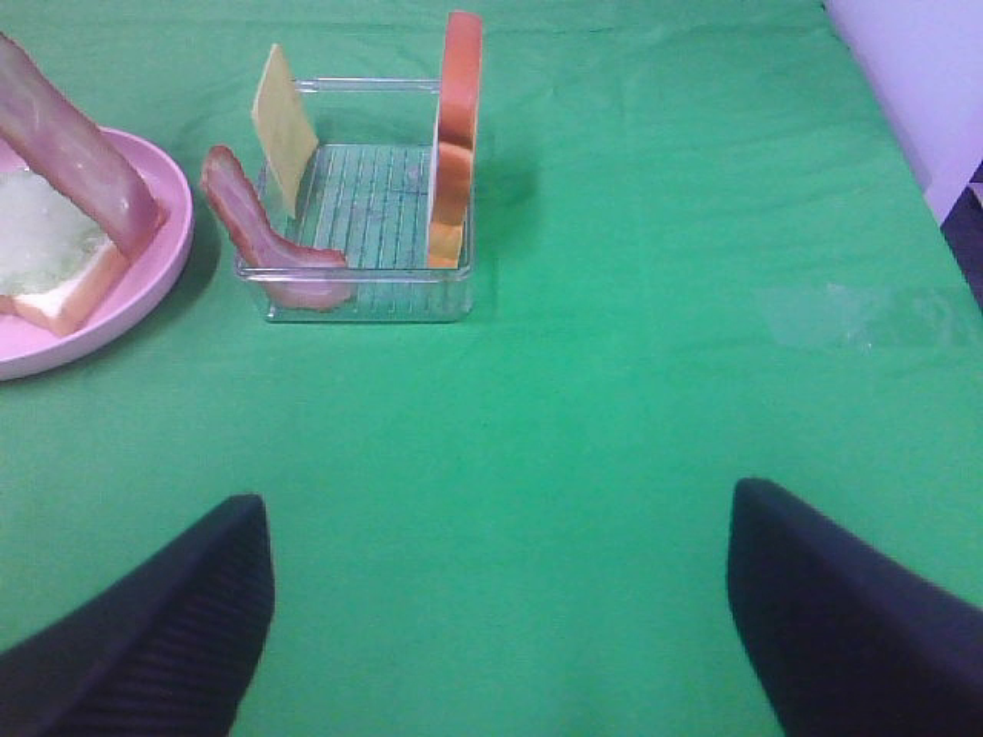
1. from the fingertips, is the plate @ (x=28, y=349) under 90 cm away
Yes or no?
yes
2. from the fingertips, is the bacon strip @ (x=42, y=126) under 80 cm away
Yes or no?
yes
